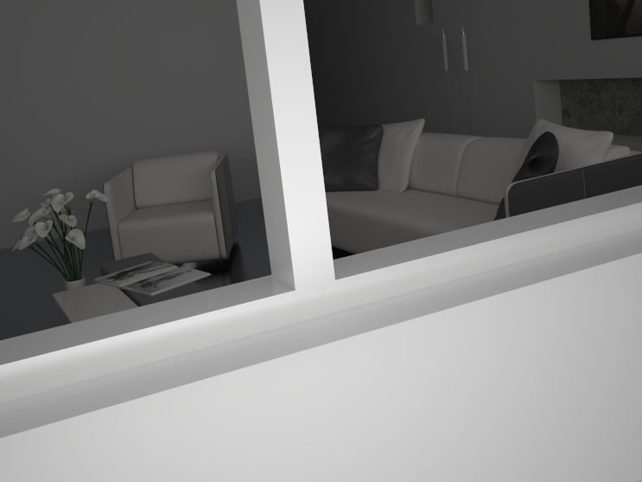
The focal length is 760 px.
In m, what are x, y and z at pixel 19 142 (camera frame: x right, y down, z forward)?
(-2.58, -0.84, 6.37)

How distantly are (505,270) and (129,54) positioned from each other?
227 inches

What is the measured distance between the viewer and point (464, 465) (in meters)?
2.02

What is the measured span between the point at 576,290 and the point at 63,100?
214 inches

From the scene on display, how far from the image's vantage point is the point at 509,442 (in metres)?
2.08

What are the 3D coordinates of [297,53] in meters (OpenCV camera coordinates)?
(-0.04, -0.32, 1.29)

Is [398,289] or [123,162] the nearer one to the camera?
[398,289]

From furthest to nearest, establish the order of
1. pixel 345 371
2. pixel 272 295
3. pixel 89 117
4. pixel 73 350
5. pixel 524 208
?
pixel 89 117, pixel 524 208, pixel 345 371, pixel 272 295, pixel 73 350

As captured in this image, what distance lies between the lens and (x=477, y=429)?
6.63ft

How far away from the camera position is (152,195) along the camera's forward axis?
5.51 meters

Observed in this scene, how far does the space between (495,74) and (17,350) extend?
6319 millimetres

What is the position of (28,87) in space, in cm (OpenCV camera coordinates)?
(-249, -130, 632)

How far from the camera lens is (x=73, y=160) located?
6.59m

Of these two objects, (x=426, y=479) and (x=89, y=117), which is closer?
(x=426, y=479)

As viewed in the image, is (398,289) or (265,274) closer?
(398,289)

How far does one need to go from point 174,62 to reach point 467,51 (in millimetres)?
2650

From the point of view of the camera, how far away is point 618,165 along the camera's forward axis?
3.70 metres

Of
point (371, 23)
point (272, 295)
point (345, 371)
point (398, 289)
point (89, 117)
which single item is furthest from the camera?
point (371, 23)

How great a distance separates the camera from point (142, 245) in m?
5.02

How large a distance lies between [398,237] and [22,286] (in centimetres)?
267

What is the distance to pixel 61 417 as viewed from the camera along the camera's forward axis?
110 centimetres

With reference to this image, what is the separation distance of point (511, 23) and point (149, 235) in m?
3.72

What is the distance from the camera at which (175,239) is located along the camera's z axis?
16.4ft
